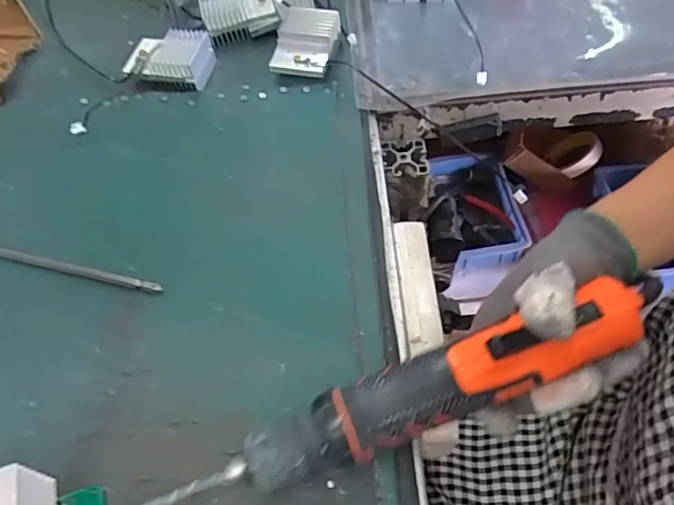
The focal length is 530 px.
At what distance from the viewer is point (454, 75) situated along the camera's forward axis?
46.9cm

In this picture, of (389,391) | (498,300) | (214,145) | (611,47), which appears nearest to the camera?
(389,391)

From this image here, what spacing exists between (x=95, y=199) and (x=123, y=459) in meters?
0.197

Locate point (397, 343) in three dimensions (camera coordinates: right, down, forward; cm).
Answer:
(3.9, 5.8, 33.9)

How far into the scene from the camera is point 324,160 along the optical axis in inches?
16.29

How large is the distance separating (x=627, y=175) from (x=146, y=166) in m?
0.722

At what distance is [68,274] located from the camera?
0.374 metres

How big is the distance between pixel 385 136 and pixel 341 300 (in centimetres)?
18.8

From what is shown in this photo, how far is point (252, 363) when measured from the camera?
333 mm

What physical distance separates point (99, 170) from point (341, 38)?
0.800 feet

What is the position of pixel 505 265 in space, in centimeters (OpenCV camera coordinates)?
(26.5, 1.9, 81.6)

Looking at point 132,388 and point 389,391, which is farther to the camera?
point 132,388

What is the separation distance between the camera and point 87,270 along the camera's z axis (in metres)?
0.374

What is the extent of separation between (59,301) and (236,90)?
22.1 centimetres

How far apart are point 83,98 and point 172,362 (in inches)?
10.51

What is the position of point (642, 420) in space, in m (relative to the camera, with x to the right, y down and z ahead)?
(0.177, 0.097, 0.299)

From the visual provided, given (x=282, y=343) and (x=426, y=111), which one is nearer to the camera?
(x=282, y=343)

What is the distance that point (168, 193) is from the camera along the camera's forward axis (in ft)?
1.339

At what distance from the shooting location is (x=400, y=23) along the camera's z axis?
1.711ft

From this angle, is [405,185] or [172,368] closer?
[172,368]

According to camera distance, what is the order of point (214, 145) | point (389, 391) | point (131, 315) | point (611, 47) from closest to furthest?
point (389, 391) < point (131, 315) < point (214, 145) < point (611, 47)

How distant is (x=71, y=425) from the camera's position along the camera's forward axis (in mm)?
319

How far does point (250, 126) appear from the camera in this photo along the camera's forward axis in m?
0.441
